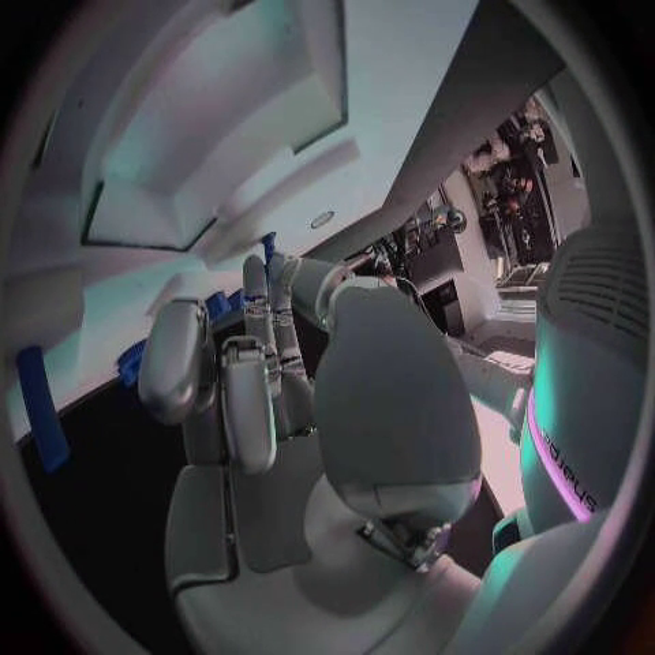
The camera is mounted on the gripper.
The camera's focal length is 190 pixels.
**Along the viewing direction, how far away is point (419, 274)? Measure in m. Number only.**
1.377

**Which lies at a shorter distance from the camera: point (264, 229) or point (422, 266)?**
point (264, 229)

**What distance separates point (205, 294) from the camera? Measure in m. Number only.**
0.144

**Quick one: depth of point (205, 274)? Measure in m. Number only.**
0.118

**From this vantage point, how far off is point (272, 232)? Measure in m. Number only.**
0.120

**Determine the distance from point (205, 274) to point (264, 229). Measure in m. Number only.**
0.053

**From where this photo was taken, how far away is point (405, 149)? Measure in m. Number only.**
0.107

